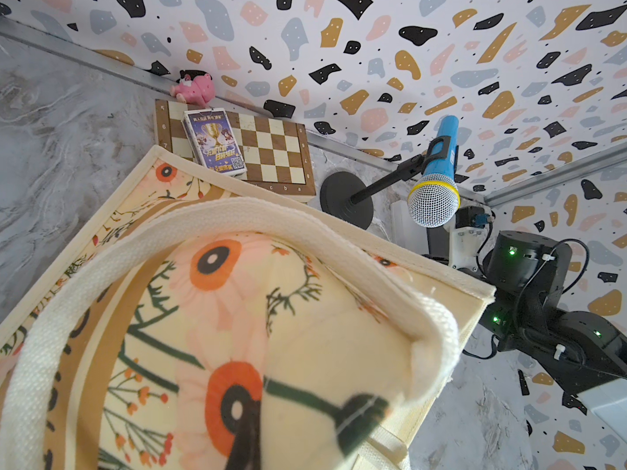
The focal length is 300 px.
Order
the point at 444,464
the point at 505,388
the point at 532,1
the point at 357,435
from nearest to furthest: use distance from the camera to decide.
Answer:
the point at 357,435 → the point at 532,1 → the point at 444,464 → the point at 505,388

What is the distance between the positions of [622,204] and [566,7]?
48.5 cm

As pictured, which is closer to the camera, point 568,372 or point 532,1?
point 568,372

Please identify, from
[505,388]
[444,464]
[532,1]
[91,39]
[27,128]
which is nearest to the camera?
[27,128]

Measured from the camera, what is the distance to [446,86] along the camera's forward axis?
524 mm

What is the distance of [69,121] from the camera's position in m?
0.33

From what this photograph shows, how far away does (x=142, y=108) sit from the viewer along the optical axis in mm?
385

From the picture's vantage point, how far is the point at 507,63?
49.6cm

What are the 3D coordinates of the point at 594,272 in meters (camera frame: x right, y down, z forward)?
(0.594, 0.079, 0.735)

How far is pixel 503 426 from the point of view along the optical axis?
68.2 centimetres

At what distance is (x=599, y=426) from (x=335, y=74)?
83.9 cm

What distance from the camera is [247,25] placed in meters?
0.39

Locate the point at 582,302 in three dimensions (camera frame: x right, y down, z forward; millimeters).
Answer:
(579, 141, 742)

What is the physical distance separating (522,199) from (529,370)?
0.40m

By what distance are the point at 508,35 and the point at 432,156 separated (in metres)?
0.21

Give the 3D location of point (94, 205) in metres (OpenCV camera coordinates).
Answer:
(-0.264, -0.033, 0.322)

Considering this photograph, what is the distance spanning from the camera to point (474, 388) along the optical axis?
2.152ft

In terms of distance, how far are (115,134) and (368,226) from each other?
1.386 ft

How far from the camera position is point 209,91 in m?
0.43

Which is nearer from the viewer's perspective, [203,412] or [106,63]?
[203,412]

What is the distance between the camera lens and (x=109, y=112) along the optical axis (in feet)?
1.18

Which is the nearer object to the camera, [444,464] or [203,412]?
[203,412]

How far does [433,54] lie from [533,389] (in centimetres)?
74.8
